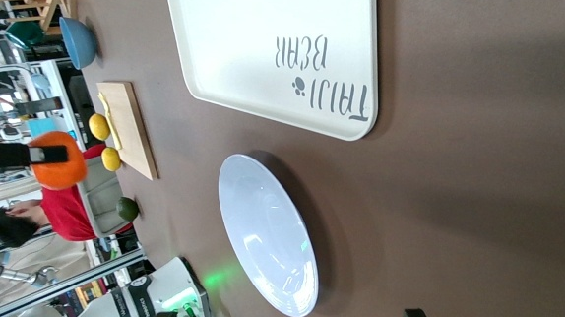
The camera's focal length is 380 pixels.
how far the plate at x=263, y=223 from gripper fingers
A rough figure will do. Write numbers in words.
thirty-six centimetres
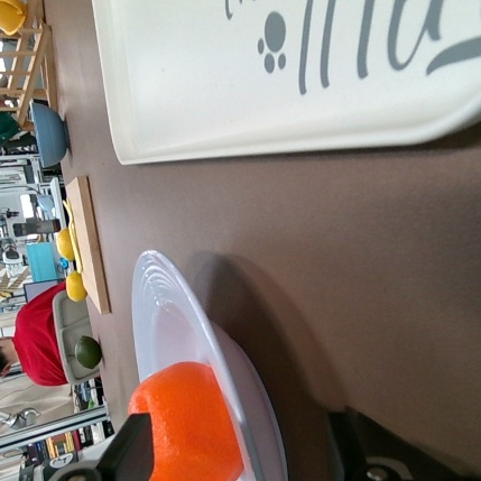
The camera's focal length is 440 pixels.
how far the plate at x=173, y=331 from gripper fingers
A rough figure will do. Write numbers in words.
thirteen centimetres
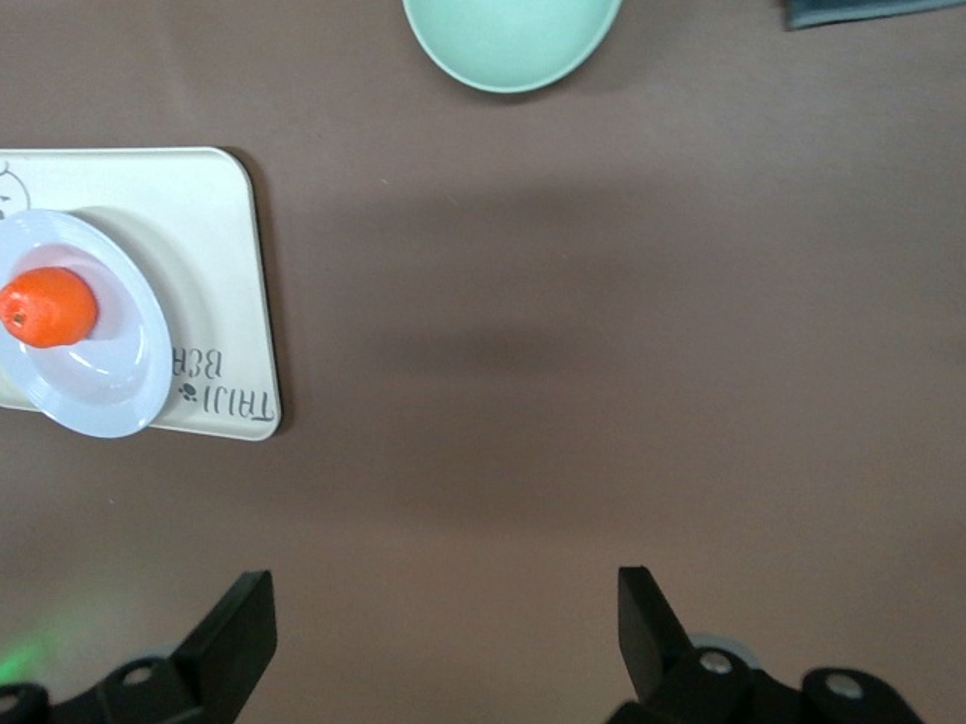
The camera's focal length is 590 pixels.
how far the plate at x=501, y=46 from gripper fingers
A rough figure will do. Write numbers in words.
thirty-five centimetres
